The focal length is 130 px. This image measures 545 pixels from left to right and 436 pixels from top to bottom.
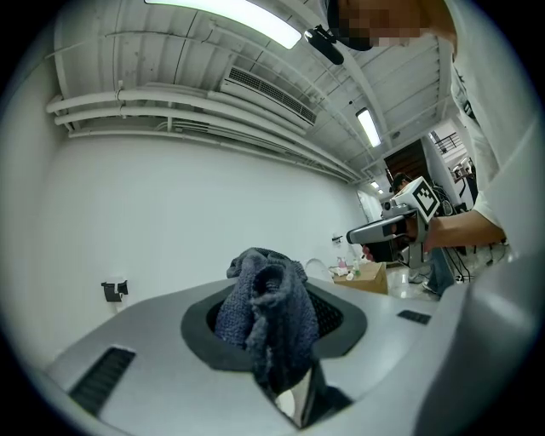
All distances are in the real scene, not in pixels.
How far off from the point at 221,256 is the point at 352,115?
2.739 metres

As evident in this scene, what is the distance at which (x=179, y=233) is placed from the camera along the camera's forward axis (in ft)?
3.027

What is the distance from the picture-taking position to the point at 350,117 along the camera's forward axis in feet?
5.277

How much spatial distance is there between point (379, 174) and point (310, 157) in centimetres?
364.7

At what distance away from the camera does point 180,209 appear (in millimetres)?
988

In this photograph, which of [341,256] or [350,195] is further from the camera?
[350,195]

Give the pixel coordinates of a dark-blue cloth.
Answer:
[265, 314]

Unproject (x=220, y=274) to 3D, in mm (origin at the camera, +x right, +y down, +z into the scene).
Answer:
(-445, 502, 1009)

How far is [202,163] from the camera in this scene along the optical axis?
1.225 meters

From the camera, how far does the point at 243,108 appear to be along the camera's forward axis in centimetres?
109.4

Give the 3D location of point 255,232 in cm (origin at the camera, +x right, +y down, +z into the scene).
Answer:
(-16.9, 17.4, 134.8)

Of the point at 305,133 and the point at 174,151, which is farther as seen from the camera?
the point at 305,133

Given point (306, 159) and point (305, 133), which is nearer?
point (305, 133)

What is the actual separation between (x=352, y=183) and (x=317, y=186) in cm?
216.3

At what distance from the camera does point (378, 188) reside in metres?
4.769

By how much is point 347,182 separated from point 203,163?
4088mm

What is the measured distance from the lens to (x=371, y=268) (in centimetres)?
119.3

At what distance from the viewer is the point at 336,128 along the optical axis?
1.861 metres
